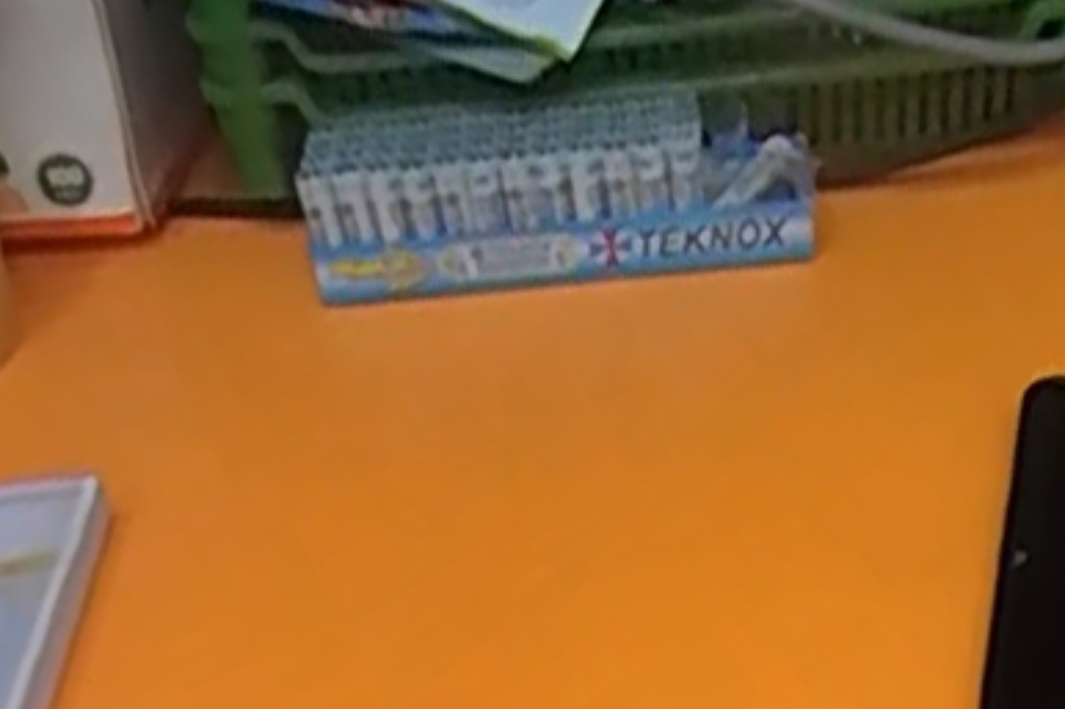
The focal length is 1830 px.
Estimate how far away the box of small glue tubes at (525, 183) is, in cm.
56.2
